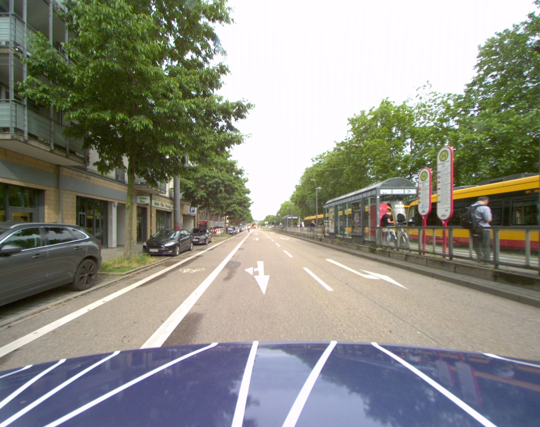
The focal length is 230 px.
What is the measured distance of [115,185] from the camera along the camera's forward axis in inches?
561

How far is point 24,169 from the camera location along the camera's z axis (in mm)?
8486

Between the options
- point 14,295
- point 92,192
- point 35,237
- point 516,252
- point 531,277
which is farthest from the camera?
point 92,192

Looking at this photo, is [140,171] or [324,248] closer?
[140,171]

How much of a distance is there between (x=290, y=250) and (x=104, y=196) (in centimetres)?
1182

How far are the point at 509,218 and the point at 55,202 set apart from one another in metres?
20.1

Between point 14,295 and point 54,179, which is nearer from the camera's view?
point 14,295

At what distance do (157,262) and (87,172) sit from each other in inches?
269

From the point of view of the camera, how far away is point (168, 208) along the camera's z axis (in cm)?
2307

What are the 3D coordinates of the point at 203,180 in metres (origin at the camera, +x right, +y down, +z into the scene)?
(-7.15, -3.45, 24.18)

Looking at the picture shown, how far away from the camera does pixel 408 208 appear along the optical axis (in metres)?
20.2

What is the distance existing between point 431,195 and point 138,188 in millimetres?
16863

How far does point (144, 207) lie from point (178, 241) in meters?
7.71

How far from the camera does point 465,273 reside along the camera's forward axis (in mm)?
6021

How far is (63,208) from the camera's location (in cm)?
1024

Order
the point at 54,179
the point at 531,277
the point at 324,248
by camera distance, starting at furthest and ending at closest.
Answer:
the point at 324,248 > the point at 54,179 > the point at 531,277

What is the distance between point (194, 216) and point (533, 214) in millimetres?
32512

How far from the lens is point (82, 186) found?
11478 millimetres

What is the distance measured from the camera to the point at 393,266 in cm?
840

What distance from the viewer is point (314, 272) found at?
26.7 feet

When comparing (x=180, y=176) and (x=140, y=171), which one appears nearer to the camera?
(x=140, y=171)

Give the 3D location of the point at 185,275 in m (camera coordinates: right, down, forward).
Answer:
(-3.03, 2.20, 7.97)

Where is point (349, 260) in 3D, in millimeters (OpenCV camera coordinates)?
(3624, 2167, 10766)
